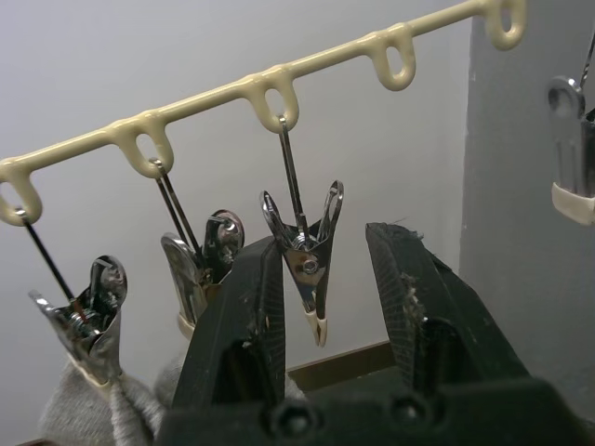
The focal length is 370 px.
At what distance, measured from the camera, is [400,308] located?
73 mm

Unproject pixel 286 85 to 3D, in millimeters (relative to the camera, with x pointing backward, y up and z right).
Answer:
(-144, 53, -6)

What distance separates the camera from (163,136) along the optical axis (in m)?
0.146

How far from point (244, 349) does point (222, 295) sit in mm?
15

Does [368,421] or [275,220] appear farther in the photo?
[275,220]

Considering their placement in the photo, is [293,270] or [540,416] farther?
[293,270]

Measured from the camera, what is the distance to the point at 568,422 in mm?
46

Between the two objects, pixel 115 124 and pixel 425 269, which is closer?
pixel 425 269

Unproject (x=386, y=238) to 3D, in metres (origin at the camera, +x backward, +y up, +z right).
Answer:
(-0.090, -0.004, 0.021)

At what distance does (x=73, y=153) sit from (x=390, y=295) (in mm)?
136

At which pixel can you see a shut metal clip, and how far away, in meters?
[306,265], 0.122 meters

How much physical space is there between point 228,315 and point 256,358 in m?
0.010

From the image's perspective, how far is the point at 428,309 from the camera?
0.067 metres

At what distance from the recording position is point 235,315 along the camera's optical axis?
0.229ft

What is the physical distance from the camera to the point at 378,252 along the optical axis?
0.092m

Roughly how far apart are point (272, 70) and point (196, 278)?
0.087 metres

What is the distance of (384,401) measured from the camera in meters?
0.055

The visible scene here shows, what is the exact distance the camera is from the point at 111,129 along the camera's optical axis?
5.71 inches
